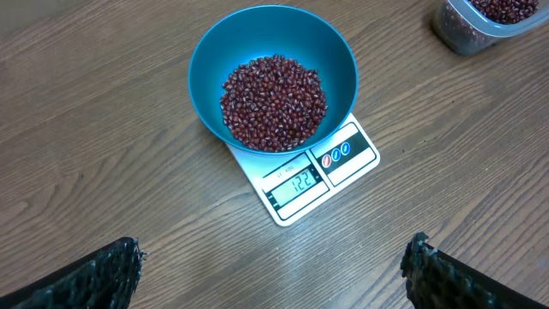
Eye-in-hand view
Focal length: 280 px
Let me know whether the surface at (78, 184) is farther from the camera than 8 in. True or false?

True

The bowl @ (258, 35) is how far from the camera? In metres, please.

That's 0.326 m.

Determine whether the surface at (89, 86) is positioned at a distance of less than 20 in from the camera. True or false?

True

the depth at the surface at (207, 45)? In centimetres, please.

Depth: 29.1 cm.

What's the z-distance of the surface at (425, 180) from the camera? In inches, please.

Looks like 13.8 in.

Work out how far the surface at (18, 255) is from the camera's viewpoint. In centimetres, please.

Approximately 31.9 cm.

